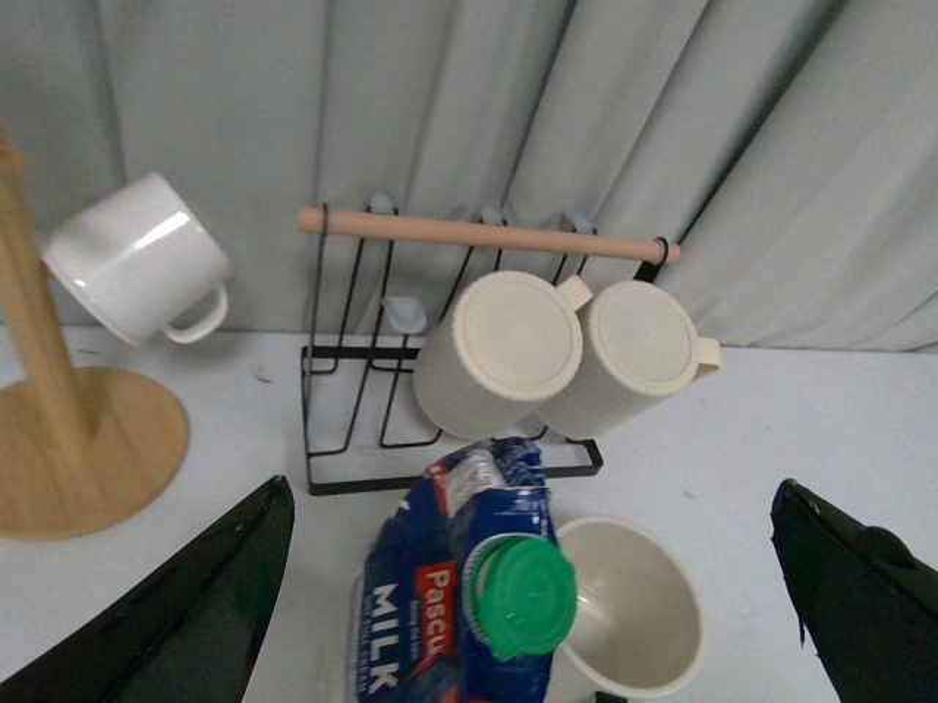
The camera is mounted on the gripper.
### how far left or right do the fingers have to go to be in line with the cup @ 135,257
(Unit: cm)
16.9 centimetres to the left.

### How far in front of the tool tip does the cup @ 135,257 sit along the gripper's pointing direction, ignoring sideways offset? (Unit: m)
~0.190 metres.

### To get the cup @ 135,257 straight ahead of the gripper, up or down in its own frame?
Down.

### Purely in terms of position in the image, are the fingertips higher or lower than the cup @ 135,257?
Lower.

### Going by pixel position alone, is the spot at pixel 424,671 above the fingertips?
No.

